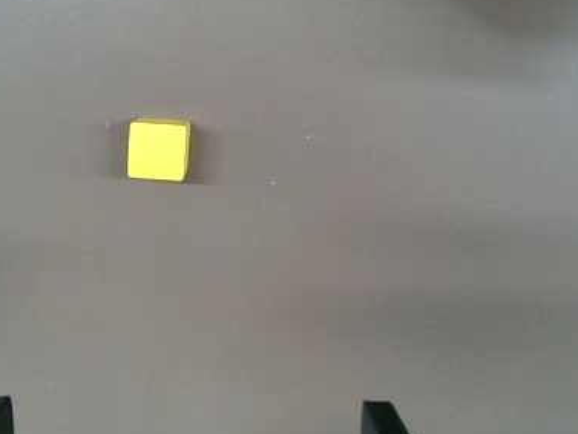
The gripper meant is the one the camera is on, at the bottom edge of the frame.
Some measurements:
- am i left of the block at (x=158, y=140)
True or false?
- false
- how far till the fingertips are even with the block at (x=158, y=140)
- about 14.3 inches
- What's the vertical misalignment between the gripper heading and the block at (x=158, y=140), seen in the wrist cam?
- 2.8 inches up
